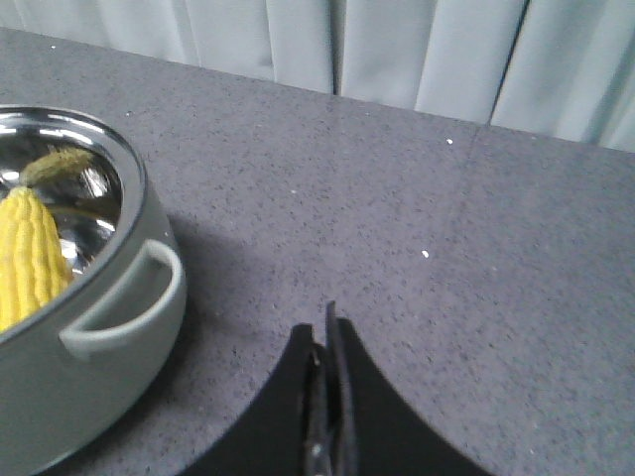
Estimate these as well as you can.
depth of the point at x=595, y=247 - 17.6 inches.
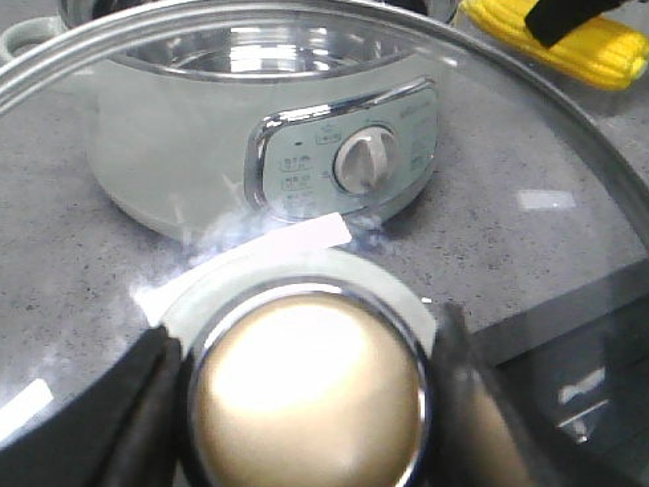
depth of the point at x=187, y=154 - 13.7 inches.
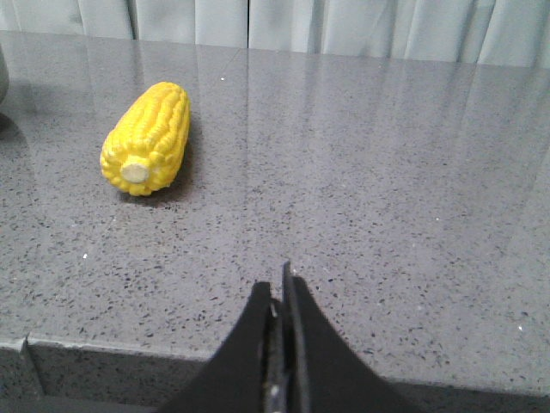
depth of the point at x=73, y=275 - 8.8 inches.
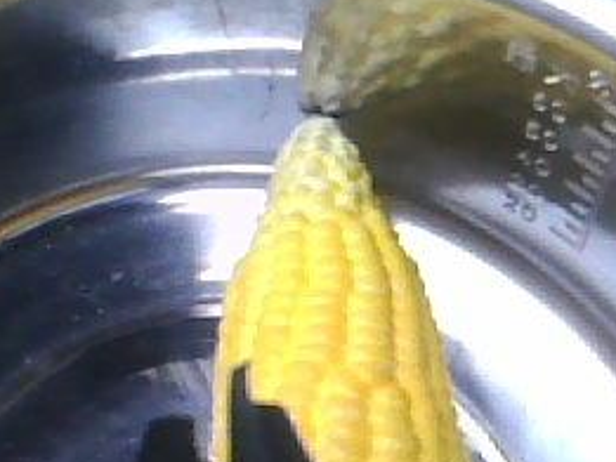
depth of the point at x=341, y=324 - 6.7 inches.
